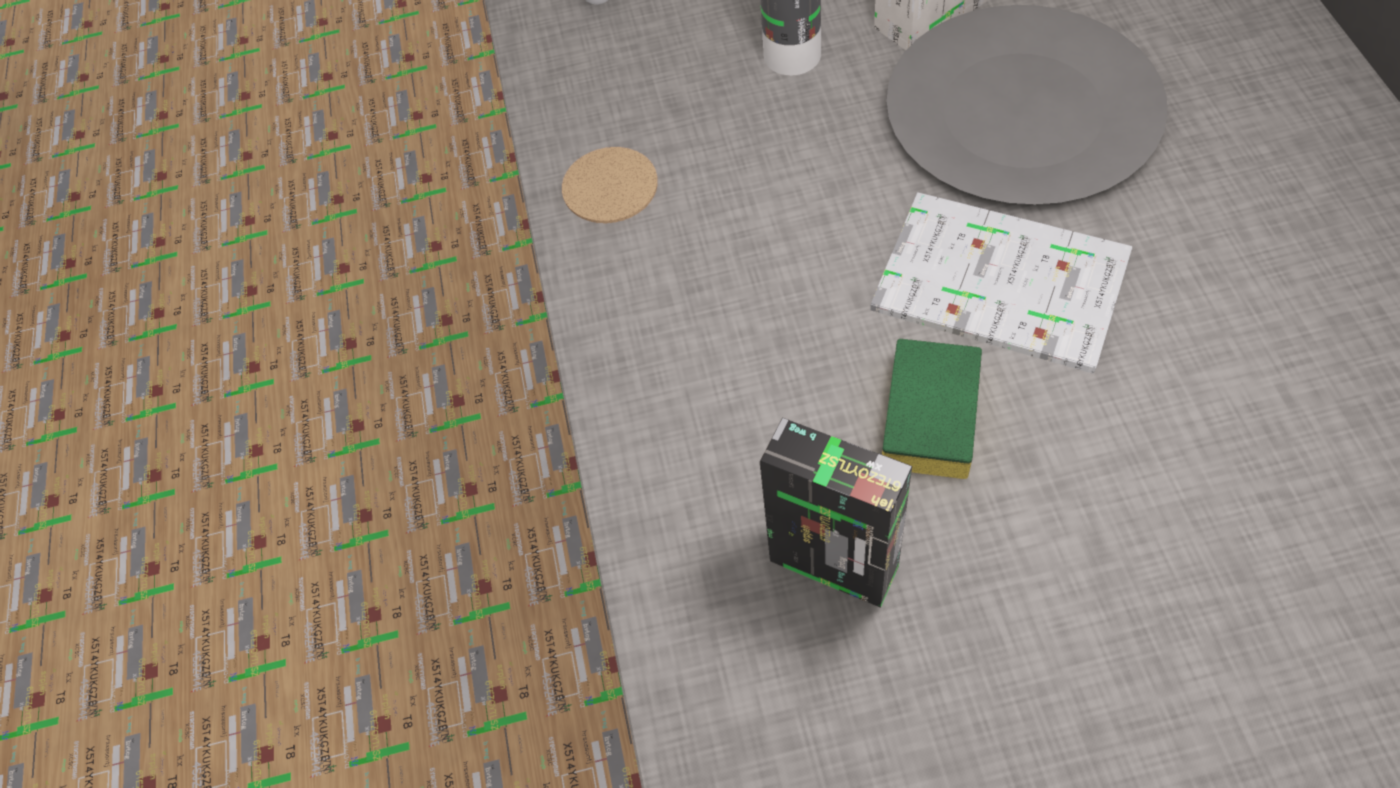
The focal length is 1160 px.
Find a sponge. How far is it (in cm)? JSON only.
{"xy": [933, 407], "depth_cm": 94.6}
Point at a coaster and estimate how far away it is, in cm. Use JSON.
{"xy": [609, 185], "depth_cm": 114.2}
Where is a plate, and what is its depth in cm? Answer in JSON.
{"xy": [1027, 104], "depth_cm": 114.6}
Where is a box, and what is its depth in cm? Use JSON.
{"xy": [834, 510], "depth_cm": 78.9}
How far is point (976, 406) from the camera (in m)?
0.943
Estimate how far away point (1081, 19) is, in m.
1.181
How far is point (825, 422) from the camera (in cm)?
98.7
